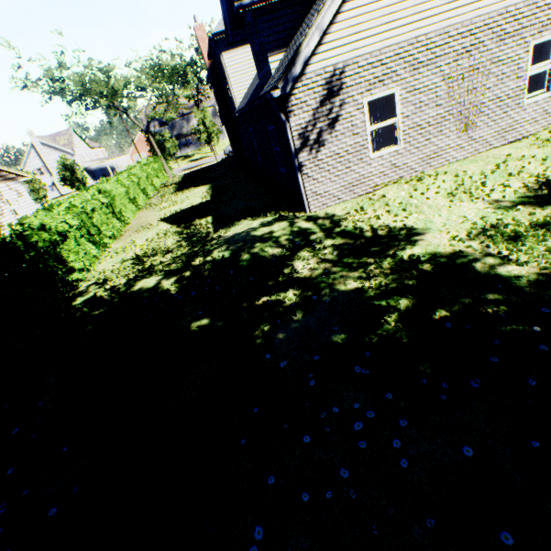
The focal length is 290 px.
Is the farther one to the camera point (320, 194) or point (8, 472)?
point (320, 194)

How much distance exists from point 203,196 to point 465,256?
14621mm

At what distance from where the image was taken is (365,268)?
18.9 ft

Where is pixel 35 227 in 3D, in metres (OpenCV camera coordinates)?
(-8.02, -1.59, 9.63)

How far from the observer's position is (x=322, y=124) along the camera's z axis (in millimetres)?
7956

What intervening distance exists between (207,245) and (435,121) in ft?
24.6

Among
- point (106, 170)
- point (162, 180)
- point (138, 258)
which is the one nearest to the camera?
point (138, 258)

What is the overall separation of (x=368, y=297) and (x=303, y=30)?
6647 millimetres

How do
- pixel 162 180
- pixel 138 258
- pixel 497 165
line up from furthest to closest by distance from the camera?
pixel 162 180, pixel 138 258, pixel 497 165

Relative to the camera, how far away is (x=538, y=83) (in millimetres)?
9133

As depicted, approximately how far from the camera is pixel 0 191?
21089 mm

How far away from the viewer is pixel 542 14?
26.2 ft

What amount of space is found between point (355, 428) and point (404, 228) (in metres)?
4.86

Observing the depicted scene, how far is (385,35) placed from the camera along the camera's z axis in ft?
24.2

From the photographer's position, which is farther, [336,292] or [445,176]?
[445,176]

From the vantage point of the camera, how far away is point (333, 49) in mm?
7260

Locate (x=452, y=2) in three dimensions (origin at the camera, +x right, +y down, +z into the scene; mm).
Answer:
(4434, -6858, 7390)

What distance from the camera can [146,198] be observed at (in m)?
21.7

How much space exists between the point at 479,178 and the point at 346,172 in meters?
3.31

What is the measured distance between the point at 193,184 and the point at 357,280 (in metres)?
19.9

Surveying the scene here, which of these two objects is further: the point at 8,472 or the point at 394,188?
the point at 394,188

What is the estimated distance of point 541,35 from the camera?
8199mm

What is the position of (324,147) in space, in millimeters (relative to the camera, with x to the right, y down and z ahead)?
(1355, -3600, 8224)
